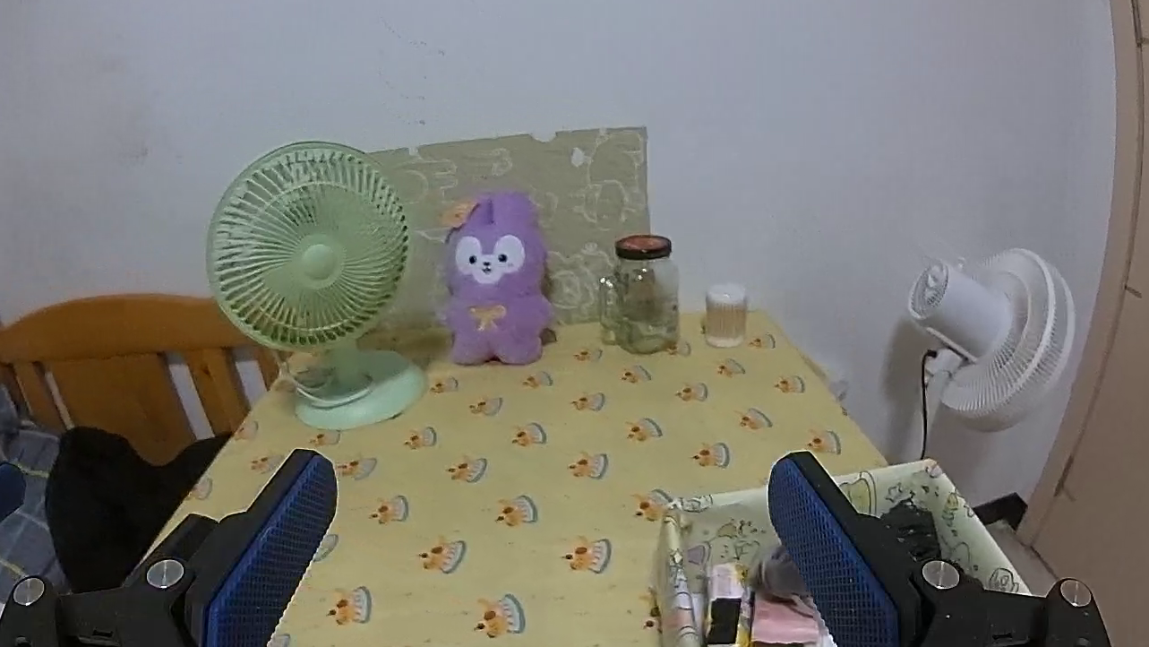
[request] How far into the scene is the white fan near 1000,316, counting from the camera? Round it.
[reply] About 61cm from the camera.
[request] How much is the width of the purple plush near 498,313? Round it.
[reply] It measures about 12cm.
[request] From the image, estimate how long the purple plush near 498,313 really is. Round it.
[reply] That's around 22cm.
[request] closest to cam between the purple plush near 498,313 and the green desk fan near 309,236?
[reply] The green desk fan is the nearer one.
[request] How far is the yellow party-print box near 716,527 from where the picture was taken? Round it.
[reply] About 31cm from the camera.
